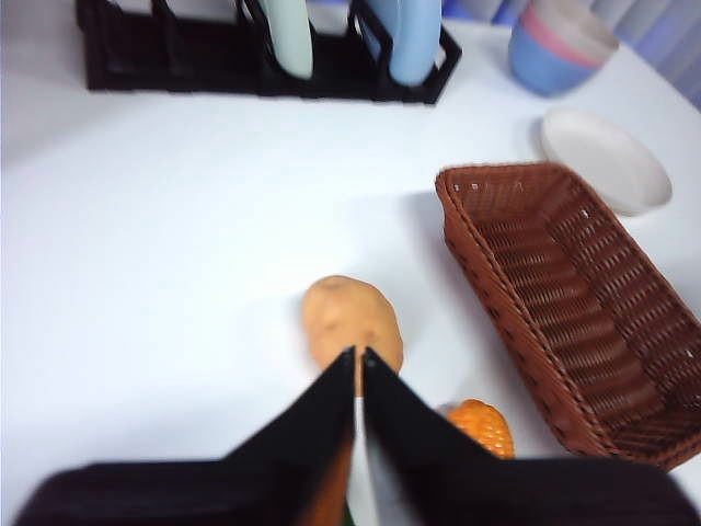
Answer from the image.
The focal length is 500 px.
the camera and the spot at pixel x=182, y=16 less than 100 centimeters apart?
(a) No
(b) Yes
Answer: (b)
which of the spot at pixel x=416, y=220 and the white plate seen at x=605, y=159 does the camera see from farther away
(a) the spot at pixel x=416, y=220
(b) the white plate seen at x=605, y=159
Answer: (b)
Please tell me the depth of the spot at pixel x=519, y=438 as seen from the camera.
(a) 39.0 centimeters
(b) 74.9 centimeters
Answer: (a)
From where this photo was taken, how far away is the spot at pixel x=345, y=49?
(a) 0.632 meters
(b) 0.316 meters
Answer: (a)
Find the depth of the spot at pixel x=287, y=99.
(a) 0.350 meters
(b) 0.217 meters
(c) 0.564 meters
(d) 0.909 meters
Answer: (c)
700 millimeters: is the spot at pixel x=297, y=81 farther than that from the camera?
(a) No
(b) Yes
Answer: (a)
